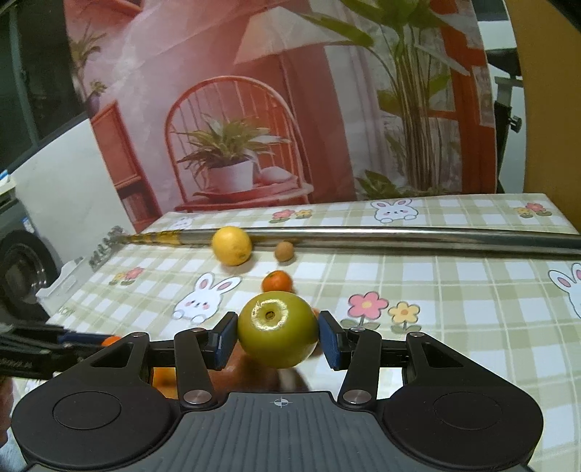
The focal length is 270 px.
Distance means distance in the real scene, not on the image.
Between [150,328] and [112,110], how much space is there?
0.795 m

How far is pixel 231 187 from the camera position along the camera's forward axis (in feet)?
2.496

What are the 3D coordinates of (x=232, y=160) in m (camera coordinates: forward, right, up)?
(0.709, -0.127, 0.257)

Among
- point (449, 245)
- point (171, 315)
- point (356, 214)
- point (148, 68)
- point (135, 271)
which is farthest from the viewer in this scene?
point (148, 68)

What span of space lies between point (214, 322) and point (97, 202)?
1.326 metres

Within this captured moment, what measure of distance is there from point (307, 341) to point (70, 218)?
1.603m

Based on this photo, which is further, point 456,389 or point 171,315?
point 171,315

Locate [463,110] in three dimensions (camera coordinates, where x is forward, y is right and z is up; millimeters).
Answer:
(445, 416, 325)

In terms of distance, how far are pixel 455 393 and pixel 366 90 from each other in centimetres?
62.7

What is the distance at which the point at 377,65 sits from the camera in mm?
462

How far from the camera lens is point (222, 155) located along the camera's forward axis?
0.708 m

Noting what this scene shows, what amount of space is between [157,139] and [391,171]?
0.674 m

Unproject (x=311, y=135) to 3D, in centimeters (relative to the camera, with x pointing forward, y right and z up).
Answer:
(61.4, 7.7, 28.8)

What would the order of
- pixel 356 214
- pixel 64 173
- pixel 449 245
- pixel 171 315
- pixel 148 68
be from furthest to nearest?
1. pixel 64 173
2. pixel 148 68
3. pixel 356 214
4. pixel 171 315
5. pixel 449 245

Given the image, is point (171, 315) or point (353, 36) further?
point (353, 36)

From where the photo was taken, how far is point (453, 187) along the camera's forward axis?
550 millimetres

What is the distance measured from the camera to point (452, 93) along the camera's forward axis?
43.4 cm

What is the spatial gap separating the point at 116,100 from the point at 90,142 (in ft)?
1.959

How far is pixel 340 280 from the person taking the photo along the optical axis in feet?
0.992

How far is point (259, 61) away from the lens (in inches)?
20.75

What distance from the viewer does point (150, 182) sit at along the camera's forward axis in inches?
32.62

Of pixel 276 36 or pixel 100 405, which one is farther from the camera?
pixel 276 36

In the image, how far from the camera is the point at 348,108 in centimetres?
54.5
